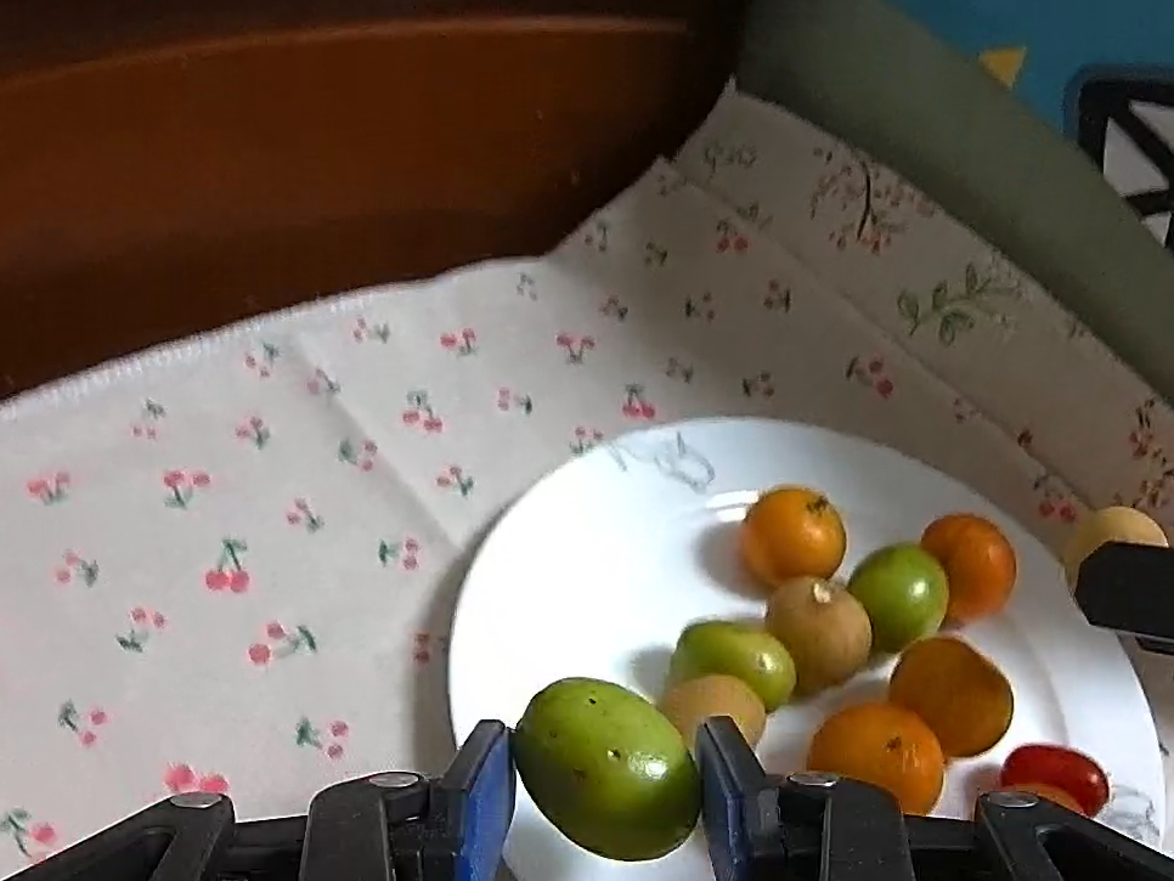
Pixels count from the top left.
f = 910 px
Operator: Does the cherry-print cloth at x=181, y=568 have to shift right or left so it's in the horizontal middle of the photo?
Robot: right
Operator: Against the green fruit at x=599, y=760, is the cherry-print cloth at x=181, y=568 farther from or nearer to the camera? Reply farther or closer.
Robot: farther
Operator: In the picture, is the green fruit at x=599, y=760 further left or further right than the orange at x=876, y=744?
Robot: left
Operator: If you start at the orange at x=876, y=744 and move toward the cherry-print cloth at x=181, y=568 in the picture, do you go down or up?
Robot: up
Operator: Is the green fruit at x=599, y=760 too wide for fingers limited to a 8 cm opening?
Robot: No
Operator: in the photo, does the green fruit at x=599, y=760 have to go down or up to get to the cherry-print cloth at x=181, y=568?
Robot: up
